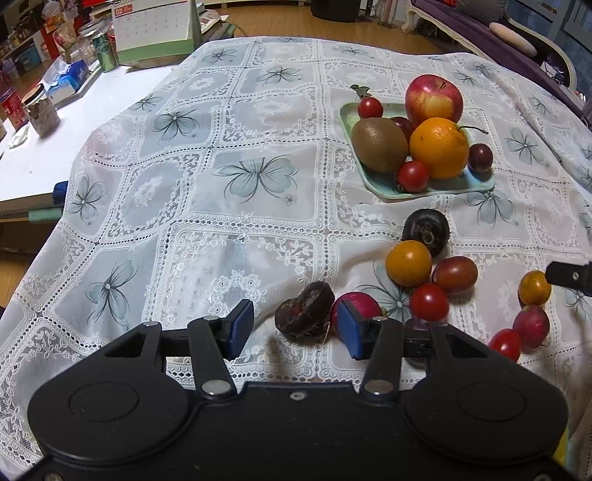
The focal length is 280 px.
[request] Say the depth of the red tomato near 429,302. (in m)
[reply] 0.194 metres
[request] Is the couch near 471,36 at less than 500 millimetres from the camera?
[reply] Nope
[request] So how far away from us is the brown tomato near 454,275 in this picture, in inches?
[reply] 8.0 inches
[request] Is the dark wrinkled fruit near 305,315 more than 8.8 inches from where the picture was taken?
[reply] Nope
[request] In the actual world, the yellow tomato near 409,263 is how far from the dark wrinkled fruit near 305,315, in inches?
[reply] 3.7 inches
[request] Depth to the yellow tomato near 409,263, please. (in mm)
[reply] 205 millimetres
